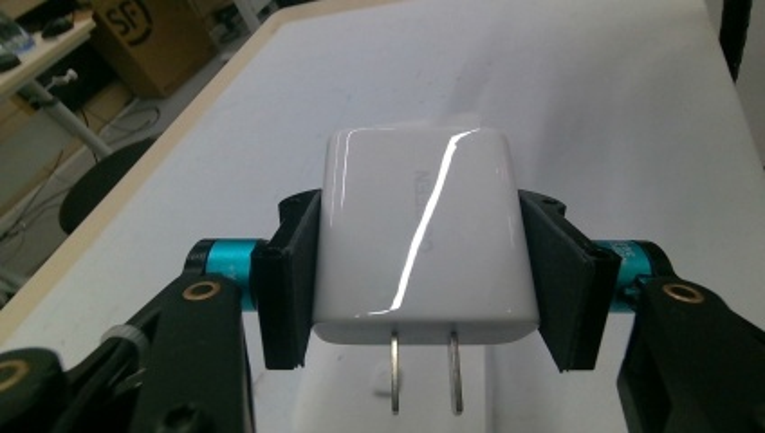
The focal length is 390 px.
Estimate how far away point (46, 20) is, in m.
1.986
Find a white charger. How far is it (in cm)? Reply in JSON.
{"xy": [426, 284], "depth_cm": 8.8}
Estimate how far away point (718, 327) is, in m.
0.060
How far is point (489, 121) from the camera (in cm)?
31.3
